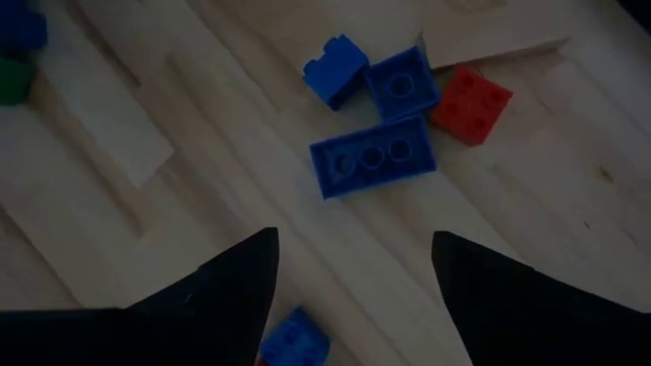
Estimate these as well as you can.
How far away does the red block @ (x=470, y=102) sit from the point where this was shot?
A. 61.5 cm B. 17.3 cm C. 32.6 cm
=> B
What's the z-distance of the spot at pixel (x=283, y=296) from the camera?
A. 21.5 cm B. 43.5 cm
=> A
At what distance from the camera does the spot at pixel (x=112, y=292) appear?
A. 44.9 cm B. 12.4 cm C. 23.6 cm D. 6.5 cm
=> C
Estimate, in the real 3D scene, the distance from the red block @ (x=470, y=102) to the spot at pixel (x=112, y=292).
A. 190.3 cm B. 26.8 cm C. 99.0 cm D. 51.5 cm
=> B
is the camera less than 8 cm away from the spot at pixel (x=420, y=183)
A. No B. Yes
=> A
